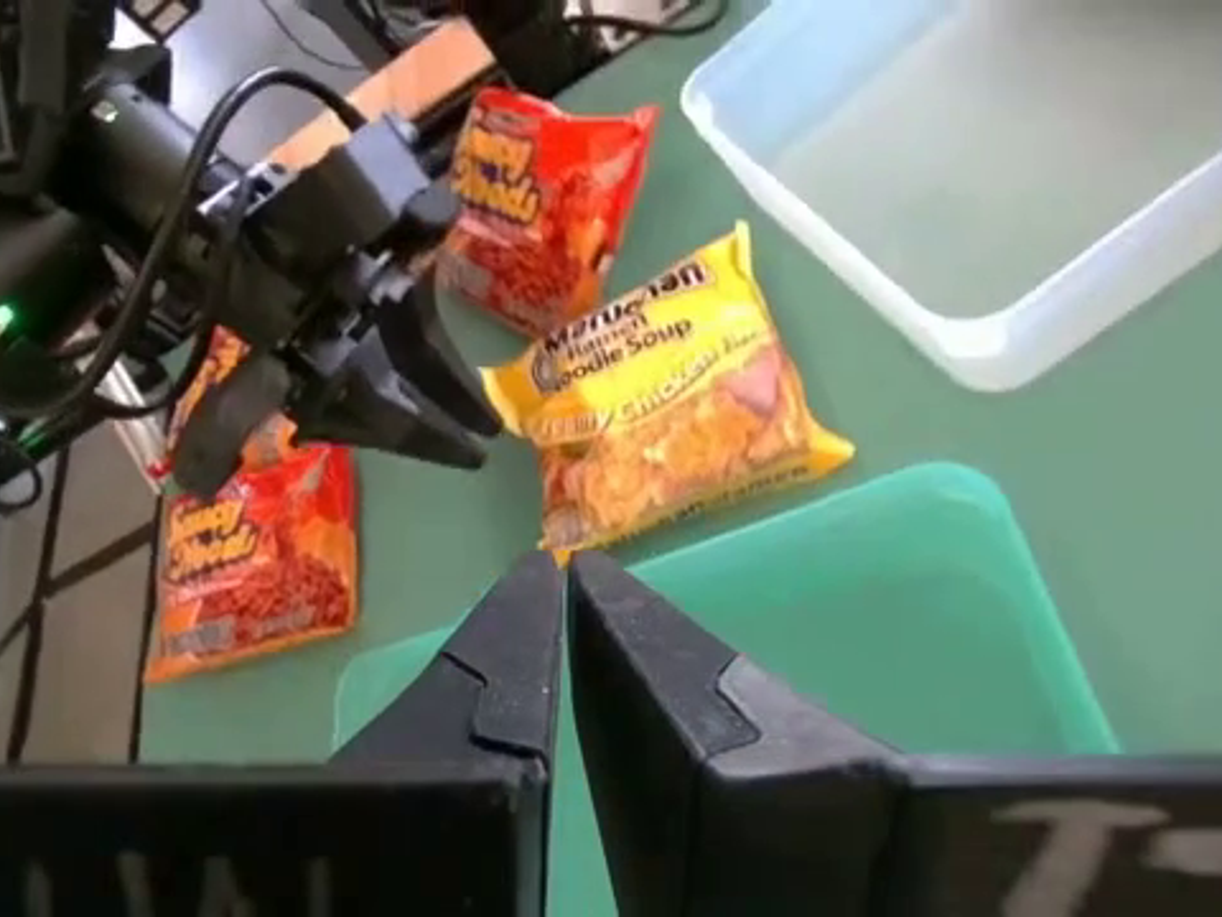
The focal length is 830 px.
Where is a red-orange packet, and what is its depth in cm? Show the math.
Location: (548, 164)
Opposite edges: (510, 324), (560, 114)
Size in pixels = √((560 − 510)² + (324 − 114)²) = 216 px
True size ≈ 11.0 cm
Depth = focal length × true size ÷ size in pixels = 830 × 11.0 ÷ 216 = 42.3 cm
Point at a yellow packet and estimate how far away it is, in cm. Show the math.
Location: (650, 396)
Opposite edges: (543, 464), (782, 349)
Size in pixels = √((782 − 543)² + (464 − 349)²) = 265 px
True size ≈ 11.2 cm
Depth = focal length × true size ÷ size in pixels = 830 × 11.2 ÷ 265 = 35.1 cm
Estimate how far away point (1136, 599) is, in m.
0.26
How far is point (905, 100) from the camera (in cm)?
38.0
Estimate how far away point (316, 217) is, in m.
0.29
